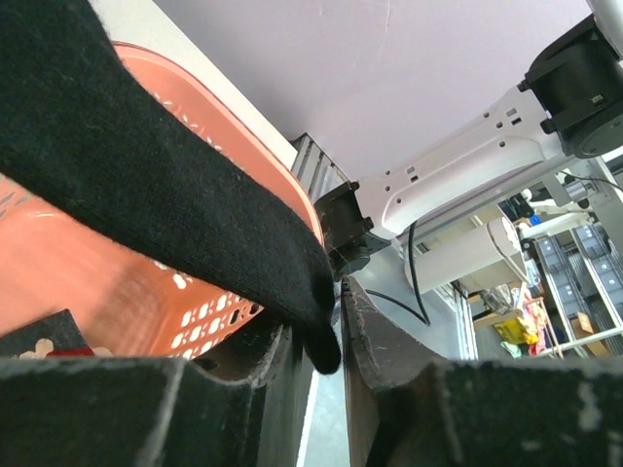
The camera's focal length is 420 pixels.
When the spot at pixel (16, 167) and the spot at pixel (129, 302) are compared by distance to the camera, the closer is the spot at pixel (16, 167).
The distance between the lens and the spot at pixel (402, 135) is 0.749 meters.
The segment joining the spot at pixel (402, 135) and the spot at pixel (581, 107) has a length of 0.431 meters.
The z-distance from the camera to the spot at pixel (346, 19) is 0.637 meters.
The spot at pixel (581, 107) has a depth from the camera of 0.328 meters.
